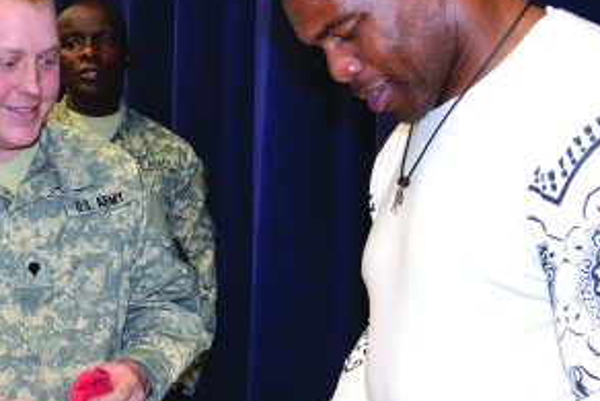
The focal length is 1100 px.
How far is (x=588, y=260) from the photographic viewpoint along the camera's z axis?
1155mm

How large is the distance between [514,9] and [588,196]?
1.09 ft

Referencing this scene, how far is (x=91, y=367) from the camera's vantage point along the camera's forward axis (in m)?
1.89

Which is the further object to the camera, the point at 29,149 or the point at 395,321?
the point at 29,149

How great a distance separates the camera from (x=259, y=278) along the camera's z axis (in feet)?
9.17

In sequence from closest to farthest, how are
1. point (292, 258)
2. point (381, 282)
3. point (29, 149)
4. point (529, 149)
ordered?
point (529, 149)
point (381, 282)
point (29, 149)
point (292, 258)

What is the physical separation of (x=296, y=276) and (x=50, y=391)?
1.02 meters

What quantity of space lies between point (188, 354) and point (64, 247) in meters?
0.30

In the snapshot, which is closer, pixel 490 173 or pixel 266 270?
pixel 490 173

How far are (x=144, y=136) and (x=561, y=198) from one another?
2224 mm

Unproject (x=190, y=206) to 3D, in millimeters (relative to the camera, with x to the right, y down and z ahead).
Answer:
(-317, 18, 3155)

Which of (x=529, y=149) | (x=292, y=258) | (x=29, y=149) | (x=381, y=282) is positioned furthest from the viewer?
(x=292, y=258)

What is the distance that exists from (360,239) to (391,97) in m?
1.29

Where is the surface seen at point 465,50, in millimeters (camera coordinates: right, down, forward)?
(204, -186, 1396)

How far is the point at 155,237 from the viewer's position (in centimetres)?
202

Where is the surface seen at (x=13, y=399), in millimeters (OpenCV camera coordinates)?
(-486, 339, 1824)

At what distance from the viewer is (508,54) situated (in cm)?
137

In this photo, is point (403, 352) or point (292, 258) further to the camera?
point (292, 258)

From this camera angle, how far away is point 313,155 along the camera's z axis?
9.03 feet

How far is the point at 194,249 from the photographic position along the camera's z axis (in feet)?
10.3

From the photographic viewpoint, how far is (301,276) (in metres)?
2.78

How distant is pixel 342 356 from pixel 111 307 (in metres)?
0.98

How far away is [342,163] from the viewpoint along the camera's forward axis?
8.98ft
